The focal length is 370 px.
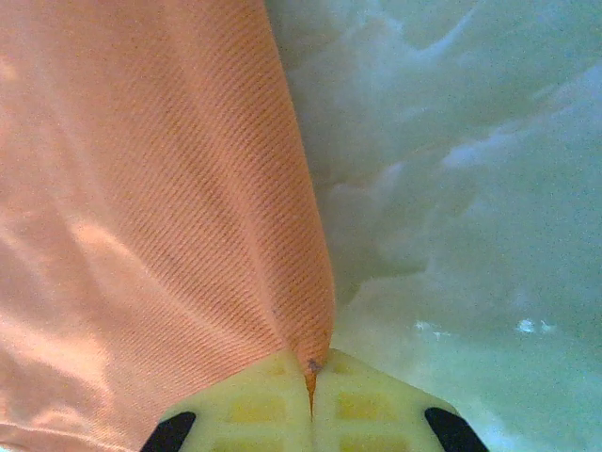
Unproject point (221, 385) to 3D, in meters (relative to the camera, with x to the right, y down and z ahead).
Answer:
(-0.016, 0.032, 0.073)

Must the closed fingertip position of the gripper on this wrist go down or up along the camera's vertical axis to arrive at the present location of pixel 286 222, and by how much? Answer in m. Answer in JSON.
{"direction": "up", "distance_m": 0.037}

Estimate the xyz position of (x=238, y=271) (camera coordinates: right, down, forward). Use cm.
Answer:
(-2.1, 1.4, 11.6)

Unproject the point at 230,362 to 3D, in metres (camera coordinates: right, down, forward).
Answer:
(-0.026, 0.049, 0.132)

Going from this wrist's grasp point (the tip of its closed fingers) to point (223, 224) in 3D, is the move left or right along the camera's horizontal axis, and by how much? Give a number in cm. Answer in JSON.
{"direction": "left", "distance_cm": 2.6}

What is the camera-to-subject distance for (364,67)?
8.6 centimetres

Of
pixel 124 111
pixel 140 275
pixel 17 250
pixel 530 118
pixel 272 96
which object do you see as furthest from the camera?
pixel 17 250

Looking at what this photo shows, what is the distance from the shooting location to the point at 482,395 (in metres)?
0.10

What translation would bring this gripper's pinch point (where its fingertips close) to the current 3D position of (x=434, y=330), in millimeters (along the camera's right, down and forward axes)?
(34, -8, 8)

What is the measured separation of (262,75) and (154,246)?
0.07m

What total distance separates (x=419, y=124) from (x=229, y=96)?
0.05 m

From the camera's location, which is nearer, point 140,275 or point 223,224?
point 223,224

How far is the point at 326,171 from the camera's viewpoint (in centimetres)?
10.0

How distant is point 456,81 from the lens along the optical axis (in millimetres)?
78

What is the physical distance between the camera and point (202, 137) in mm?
106

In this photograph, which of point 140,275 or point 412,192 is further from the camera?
point 140,275

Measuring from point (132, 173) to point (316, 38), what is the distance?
0.08 metres

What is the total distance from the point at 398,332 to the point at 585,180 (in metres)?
0.06

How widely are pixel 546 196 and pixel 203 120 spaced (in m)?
0.09

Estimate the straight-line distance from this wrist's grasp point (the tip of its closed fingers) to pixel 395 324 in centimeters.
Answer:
2.9

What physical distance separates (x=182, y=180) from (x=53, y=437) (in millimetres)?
215

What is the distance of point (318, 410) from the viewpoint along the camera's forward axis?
64 millimetres

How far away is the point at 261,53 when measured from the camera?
9.2 cm

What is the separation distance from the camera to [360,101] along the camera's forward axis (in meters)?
0.09

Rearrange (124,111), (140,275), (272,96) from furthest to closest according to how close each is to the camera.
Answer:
(140,275) > (124,111) > (272,96)

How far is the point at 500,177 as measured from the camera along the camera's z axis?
0.264 ft

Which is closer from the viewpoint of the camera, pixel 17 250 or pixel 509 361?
pixel 509 361
